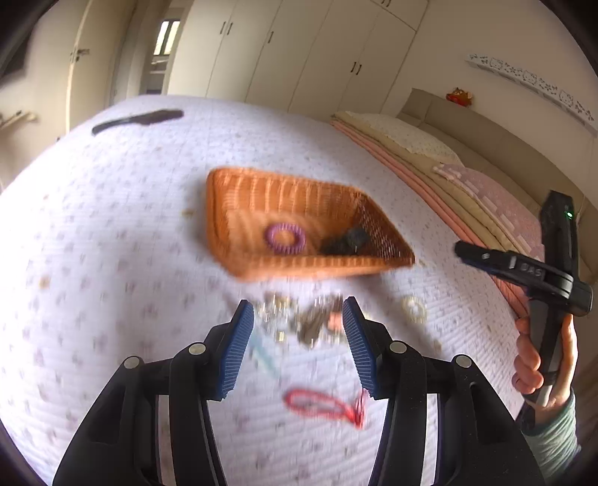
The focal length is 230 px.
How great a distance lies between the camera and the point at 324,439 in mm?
150

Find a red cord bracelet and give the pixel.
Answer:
[321, 406]

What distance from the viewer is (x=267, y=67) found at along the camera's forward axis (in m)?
1.496

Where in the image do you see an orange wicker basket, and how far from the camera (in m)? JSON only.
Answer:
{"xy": [262, 187], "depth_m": 0.344}

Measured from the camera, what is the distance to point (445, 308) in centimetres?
35.4

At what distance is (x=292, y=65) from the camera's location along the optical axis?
5.052ft

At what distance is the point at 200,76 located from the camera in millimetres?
1380

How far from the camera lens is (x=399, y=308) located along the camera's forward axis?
0.311 metres

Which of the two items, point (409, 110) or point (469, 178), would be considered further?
point (409, 110)

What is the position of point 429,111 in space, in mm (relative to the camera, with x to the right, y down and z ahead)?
(983, -1024, 1305)

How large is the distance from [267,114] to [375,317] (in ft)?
3.621

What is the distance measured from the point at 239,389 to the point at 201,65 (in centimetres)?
210.7

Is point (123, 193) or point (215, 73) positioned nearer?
point (123, 193)

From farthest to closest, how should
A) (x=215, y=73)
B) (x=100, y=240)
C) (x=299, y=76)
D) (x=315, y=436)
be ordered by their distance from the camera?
(x=299, y=76)
(x=215, y=73)
(x=100, y=240)
(x=315, y=436)

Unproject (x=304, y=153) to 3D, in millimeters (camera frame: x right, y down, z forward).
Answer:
(17, -295, 681)

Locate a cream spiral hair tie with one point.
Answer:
[414,309]

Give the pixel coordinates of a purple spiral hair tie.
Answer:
(285, 238)

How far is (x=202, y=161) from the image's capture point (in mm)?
433

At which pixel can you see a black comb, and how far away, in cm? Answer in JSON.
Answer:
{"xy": [136, 120], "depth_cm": 49.7}

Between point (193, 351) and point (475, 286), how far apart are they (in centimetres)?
63.7

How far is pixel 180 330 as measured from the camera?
18.6cm

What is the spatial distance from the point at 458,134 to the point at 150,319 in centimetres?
174.6
